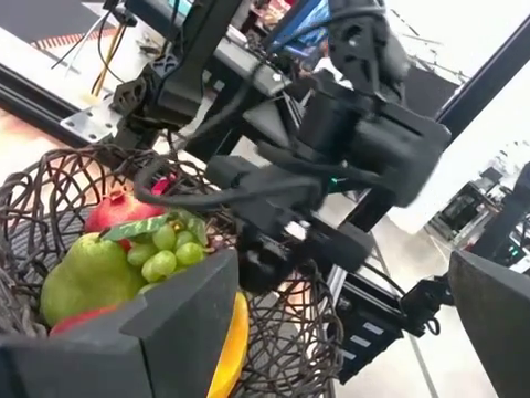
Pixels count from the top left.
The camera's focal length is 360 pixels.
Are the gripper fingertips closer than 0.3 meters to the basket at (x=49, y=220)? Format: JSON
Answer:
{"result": false}
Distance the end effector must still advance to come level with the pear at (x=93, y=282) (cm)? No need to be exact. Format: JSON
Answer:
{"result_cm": 14}
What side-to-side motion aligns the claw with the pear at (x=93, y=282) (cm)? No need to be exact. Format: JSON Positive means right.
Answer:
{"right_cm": -18}
